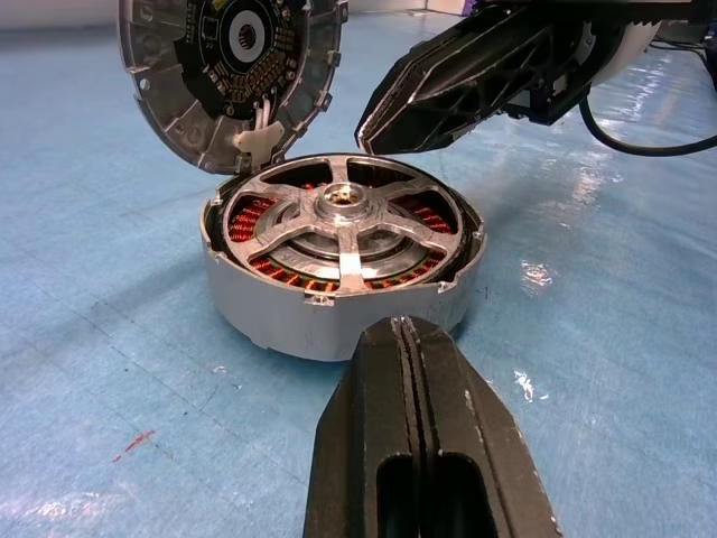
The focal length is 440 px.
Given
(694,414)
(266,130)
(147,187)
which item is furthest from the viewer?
(147,187)

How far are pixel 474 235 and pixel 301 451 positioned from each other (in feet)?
0.27

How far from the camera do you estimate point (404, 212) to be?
0.15m

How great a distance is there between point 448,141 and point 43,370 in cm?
15.8

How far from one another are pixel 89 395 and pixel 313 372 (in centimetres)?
6.4

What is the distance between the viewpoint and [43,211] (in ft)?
0.65

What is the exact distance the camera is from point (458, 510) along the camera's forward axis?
6.0 cm

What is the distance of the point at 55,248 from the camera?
0.576 ft

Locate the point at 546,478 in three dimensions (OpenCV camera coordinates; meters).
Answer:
(0.049, 0.054, 0.115)

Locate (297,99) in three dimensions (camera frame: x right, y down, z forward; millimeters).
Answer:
(-25, -70, 177)

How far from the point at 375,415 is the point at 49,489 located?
8.9 centimetres

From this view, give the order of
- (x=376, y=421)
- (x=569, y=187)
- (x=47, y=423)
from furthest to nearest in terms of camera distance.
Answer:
(x=569, y=187) → (x=47, y=423) → (x=376, y=421)

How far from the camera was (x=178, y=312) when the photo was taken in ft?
0.50

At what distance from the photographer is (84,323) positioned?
145 millimetres

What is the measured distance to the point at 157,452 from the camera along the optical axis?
112mm

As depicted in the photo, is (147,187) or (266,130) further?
(147,187)

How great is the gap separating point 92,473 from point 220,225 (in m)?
0.08

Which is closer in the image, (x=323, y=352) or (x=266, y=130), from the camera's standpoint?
(x=323, y=352)

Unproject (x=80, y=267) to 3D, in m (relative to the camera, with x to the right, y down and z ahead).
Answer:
(-0.106, -0.003, 0.167)

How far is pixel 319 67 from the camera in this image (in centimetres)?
17.8

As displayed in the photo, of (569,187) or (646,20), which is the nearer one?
(646,20)

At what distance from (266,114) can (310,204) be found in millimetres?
45

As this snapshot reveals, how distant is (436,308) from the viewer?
4.84 inches
